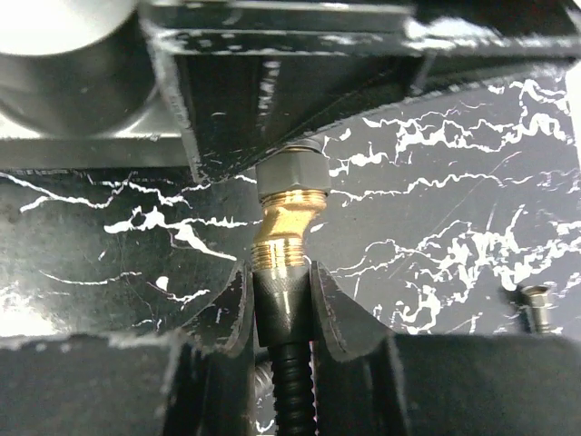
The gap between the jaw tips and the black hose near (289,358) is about 4.4 cm.
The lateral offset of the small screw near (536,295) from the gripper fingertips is 22.0 cm to the right.
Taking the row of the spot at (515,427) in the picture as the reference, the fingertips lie above it.
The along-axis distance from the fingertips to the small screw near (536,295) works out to 7.2 cm.
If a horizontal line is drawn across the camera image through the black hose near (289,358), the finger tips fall above it.
